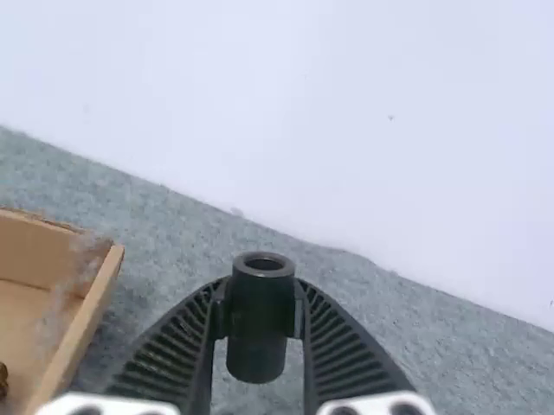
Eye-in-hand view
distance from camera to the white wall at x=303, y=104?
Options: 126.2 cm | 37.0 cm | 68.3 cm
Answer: 37.0 cm
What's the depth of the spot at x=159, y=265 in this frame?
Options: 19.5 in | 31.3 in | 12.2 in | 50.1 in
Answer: 12.2 in
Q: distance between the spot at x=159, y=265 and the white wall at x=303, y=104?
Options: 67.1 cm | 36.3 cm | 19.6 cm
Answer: 19.6 cm
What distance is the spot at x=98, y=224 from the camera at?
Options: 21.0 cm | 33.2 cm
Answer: 33.2 cm
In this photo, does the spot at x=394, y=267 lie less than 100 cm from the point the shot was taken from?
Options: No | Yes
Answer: Yes
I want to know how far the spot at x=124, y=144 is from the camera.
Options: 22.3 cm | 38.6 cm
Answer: 38.6 cm
